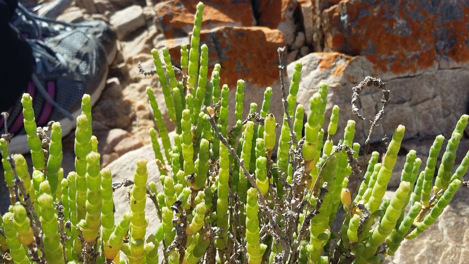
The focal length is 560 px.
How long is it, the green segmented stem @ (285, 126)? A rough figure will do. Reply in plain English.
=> About 0.07 m, I think.
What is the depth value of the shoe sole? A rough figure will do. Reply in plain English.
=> It's about 0.66 m away.
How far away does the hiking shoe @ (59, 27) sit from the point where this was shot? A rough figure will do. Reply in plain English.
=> Depth: 0.82 m.
